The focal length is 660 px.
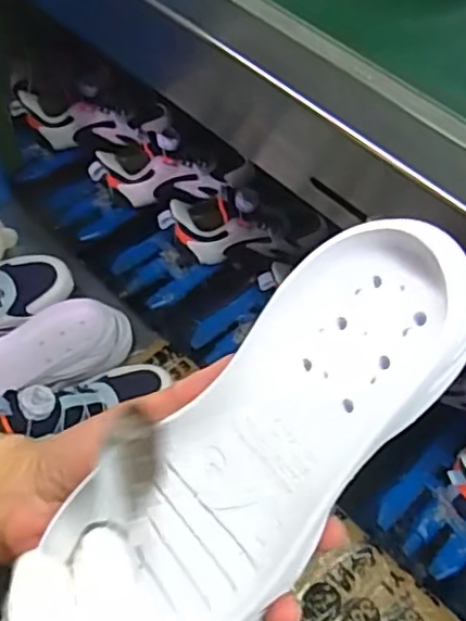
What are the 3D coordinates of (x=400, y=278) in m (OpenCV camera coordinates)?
(0.070, -0.013, 0.268)

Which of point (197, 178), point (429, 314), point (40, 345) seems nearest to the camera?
point (429, 314)

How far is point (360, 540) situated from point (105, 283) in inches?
15.93

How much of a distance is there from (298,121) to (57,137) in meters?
0.34

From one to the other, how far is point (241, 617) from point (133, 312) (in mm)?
554

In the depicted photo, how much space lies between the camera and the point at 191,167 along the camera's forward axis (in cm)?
82.5

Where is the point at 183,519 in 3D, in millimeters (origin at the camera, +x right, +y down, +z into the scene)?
(-20, 89, 290)

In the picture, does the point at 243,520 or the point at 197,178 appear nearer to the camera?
the point at 243,520

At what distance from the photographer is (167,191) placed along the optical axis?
837 mm

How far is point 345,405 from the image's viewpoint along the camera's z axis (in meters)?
0.27

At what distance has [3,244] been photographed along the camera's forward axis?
2.561 ft

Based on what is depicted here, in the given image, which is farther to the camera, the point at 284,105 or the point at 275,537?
the point at 284,105

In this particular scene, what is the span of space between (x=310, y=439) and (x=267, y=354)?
39 millimetres

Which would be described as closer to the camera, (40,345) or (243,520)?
(243,520)

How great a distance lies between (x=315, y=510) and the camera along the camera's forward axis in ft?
0.85

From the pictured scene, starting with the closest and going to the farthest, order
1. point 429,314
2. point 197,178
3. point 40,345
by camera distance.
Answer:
point 429,314
point 40,345
point 197,178

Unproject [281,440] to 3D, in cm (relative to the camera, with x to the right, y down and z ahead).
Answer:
(2.1, 5.4, 27.7)

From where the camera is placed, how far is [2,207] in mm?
823

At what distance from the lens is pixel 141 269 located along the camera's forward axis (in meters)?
0.81

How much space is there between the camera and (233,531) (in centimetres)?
28.0

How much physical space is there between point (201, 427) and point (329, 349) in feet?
0.22

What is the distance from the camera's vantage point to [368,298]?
274 mm
